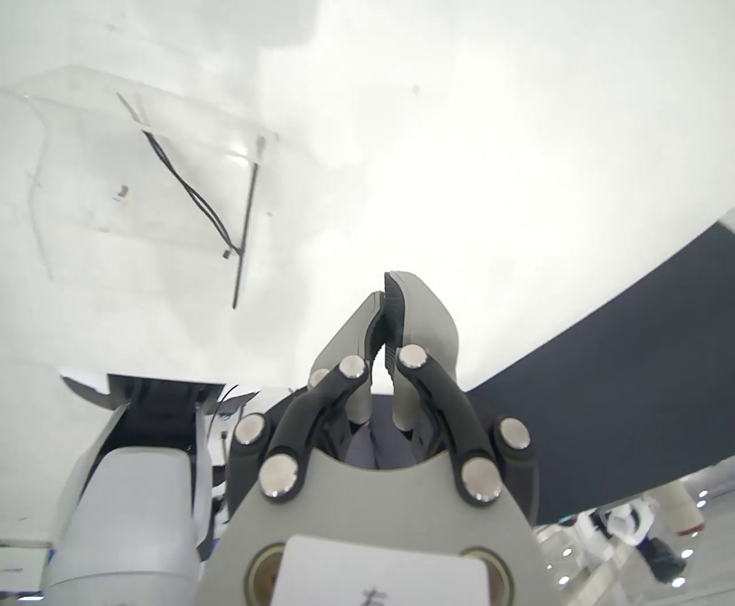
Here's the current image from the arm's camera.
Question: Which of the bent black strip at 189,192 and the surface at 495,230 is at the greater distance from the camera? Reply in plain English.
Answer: Checking the bent black strip at 189,192 against the surface at 495,230, the farther from the camera turns out to be the surface at 495,230.

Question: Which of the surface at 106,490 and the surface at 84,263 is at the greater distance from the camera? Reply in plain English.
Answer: Checking the surface at 106,490 against the surface at 84,263, the farther from the camera turns out to be the surface at 106,490.

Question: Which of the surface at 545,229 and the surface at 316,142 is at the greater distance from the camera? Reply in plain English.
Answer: Checking the surface at 545,229 against the surface at 316,142, the farther from the camera turns out to be the surface at 545,229.

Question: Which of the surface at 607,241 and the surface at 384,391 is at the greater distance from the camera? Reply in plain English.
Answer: Checking the surface at 607,241 against the surface at 384,391, the farther from the camera turns out to be the surface at 384,391.

